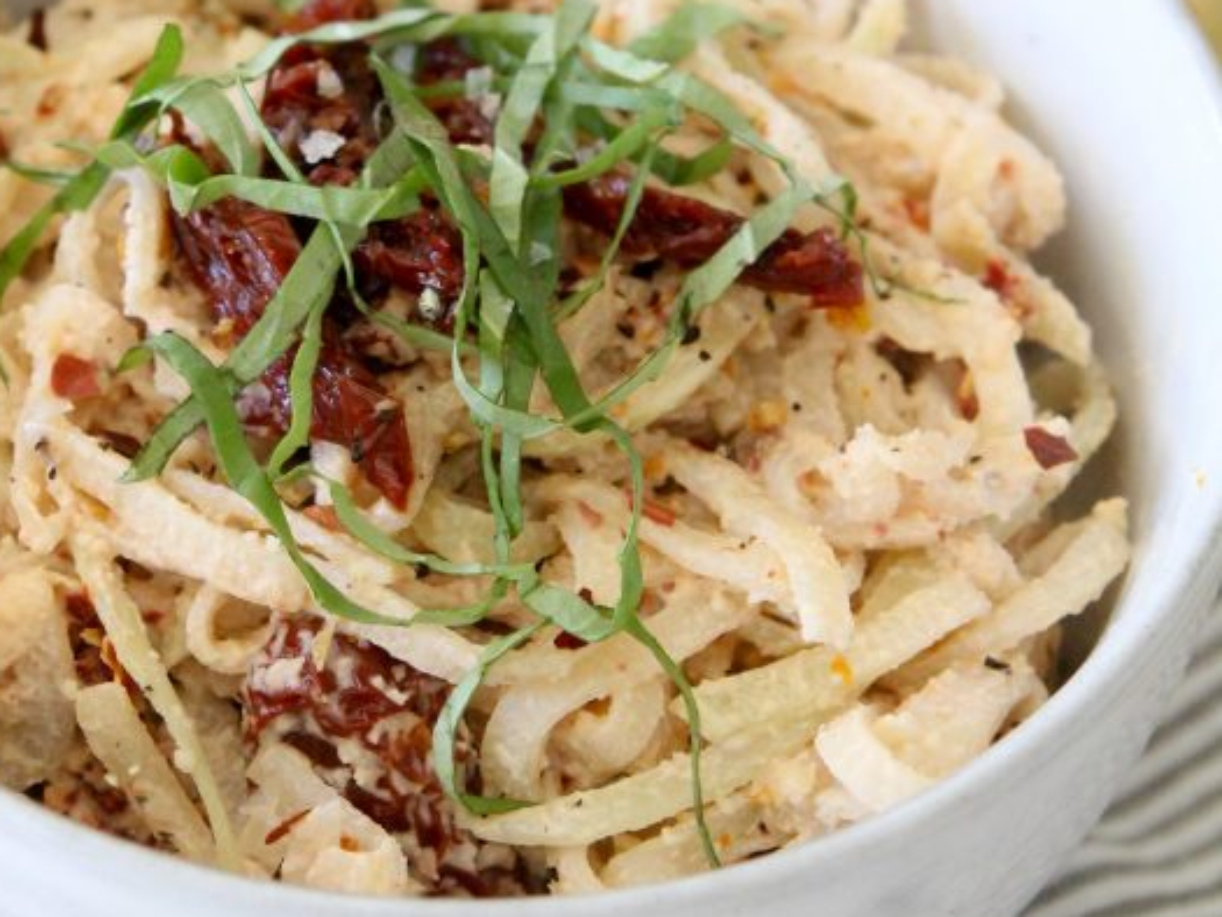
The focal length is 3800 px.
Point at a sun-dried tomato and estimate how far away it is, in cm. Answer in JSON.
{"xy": [340, 373], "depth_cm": 30.5}
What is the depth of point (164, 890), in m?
0.269
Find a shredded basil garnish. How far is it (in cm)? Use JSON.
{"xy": [501, 271], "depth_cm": 30.5}
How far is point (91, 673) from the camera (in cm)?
30.5
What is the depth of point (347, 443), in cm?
30.3
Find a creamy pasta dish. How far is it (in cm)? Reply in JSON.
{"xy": [424, 382], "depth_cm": 31.0}
